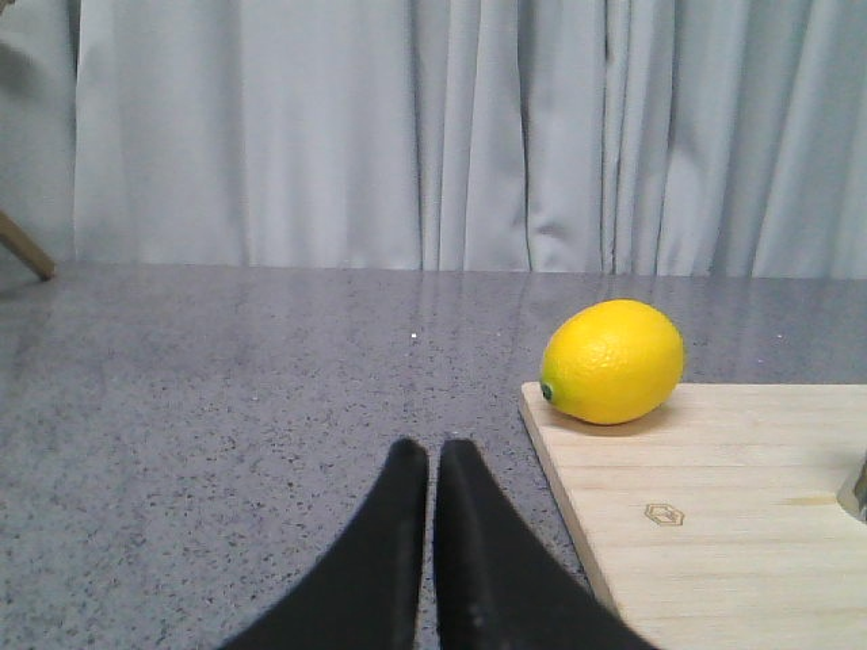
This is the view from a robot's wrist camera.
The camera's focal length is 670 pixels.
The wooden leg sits 60.0 cm from the camera.
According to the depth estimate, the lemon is 35.2 cm from the camera.
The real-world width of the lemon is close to 7.8 cm.
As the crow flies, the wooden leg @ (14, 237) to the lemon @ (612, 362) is 53.7 cm.
